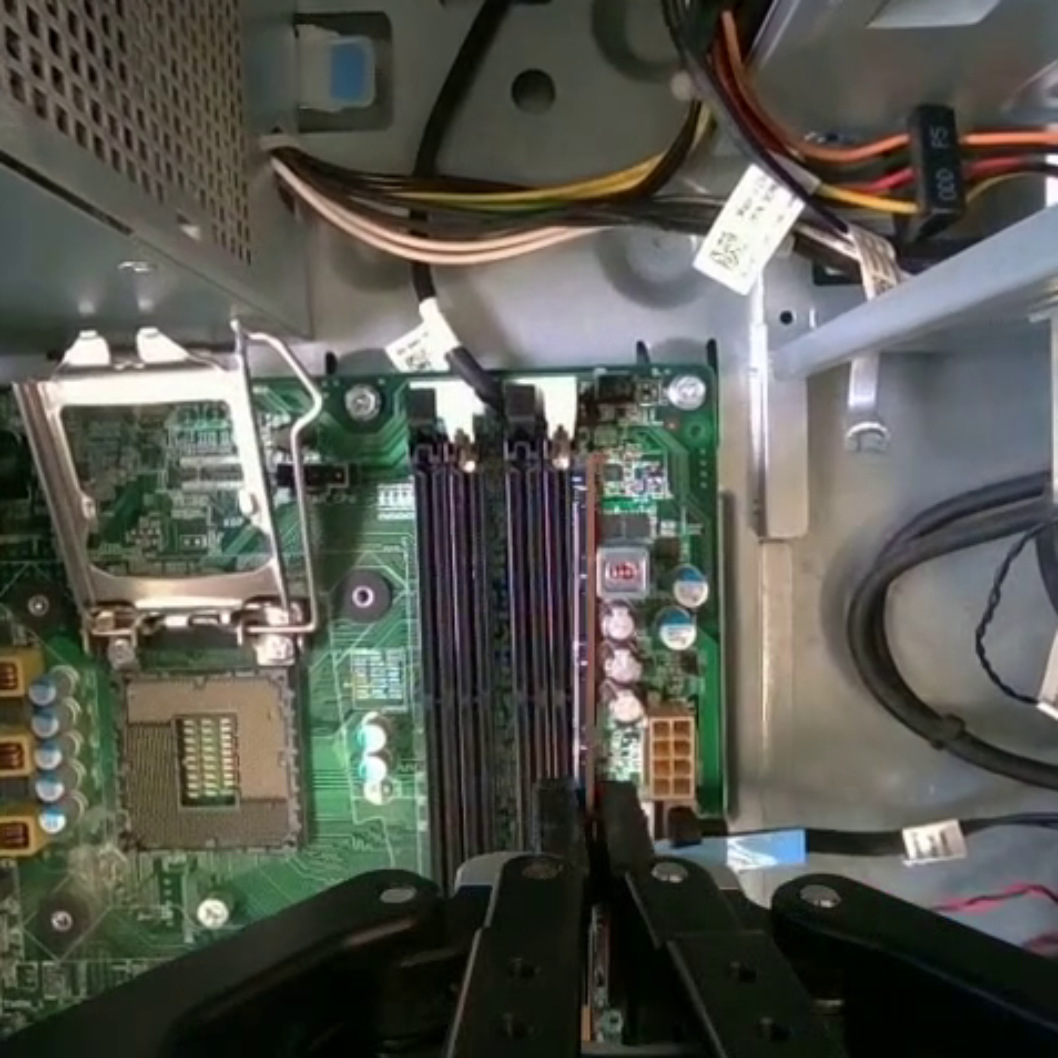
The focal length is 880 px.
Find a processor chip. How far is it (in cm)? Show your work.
Location: (207, 741)
Opposite edges: (124, 764), (293, 759)
Size in pixels = sqrt((293 - 124)^2 + (764 - 759)^2) = 169 px
Real size ≈ 3.8 cm
Distance from the camera = focal length * real size / size in pixels = 880 * 3.8 / 169 = 19.8 cm
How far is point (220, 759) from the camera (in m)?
0.199
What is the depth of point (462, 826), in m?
0.197
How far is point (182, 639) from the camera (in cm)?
19.7
